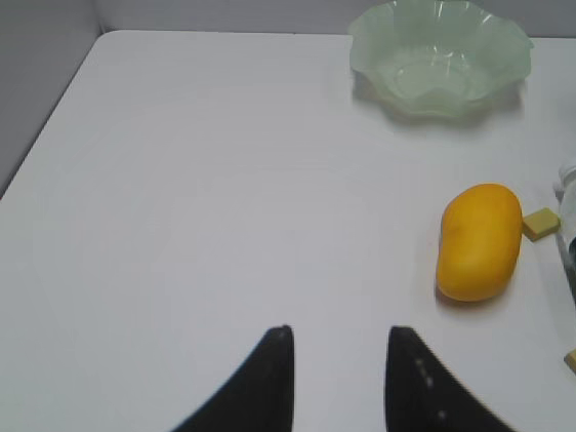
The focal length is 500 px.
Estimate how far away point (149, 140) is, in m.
0.534
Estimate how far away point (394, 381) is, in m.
0.106
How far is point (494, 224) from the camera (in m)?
0.395
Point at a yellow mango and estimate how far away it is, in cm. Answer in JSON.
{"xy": [482, 221], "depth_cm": 39.8}
